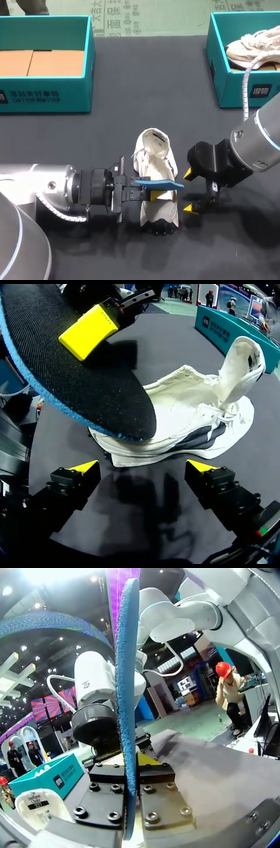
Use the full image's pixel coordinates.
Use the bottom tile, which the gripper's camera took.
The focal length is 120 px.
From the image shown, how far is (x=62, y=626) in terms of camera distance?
2.89 m

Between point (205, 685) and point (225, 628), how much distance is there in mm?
5275

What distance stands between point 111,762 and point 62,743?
777.4 cm

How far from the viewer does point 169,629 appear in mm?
289

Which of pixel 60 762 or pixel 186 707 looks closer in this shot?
pixel 60 762

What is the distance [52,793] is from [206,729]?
264.4 centimetres

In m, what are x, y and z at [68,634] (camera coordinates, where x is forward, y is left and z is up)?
(3.530, 2.730, 2.838)

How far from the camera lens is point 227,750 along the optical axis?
272mm

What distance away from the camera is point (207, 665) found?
457.3cm

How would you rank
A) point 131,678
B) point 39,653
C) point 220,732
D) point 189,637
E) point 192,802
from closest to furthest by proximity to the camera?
point 131,678 < point 192,802 < point 220,732 < point 39,653 < point 189,637

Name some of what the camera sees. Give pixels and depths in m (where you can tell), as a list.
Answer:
- shoe (43, 809)
- insole (127, 679): 0.061 m

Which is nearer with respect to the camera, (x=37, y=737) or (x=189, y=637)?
(x=37, y=737)

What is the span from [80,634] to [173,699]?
5.30 metres

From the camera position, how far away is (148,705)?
6370mm

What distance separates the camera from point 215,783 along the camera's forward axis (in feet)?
0.61

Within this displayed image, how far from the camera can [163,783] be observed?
0.07 meters

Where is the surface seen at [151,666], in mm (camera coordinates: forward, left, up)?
(6870, -663, 2416)

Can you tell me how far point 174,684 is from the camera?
630.1 centimetres
